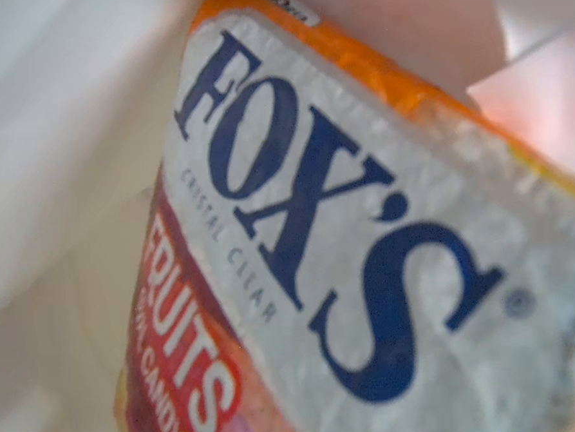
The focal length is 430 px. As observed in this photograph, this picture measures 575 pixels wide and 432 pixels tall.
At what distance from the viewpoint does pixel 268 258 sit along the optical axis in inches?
3.20

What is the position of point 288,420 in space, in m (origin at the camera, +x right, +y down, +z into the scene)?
(0.000, 0.032, 0.067)

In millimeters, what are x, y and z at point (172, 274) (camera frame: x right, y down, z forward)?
(-24, 12, 93)

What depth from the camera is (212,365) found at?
0.08 meters

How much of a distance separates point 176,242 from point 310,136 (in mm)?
35

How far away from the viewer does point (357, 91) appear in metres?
0.08

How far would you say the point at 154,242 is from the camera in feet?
0.33

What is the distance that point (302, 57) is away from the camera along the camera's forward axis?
92 mm

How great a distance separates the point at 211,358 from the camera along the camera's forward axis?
8.1cm

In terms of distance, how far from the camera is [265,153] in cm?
9.0

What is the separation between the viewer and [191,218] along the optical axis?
9.4 centimetres

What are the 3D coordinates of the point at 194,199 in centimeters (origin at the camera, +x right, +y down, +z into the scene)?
(-1.9, -0.2, 9.6)

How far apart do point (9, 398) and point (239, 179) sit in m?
0.18

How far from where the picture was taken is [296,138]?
0.289 feet

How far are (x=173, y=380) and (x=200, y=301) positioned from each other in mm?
15
